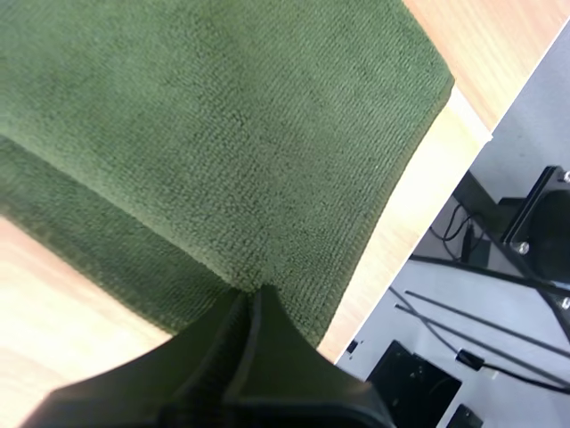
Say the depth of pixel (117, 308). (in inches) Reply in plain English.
The range from the camera to pixel (117, 308) is 6 in.

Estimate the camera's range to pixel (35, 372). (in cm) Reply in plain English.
Along the camera's viewing axis, pixel (35, 372) is 14 cm out.

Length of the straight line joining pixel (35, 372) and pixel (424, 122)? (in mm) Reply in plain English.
A straight line from pixel (35, 372) to pixel (424, 122) would be 217 mm long.

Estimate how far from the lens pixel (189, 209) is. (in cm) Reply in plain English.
In camera coordinates, pixel (189, 209) has a depth of 15 cm.

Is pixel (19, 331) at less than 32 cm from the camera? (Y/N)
Y

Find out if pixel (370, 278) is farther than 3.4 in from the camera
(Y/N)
Y

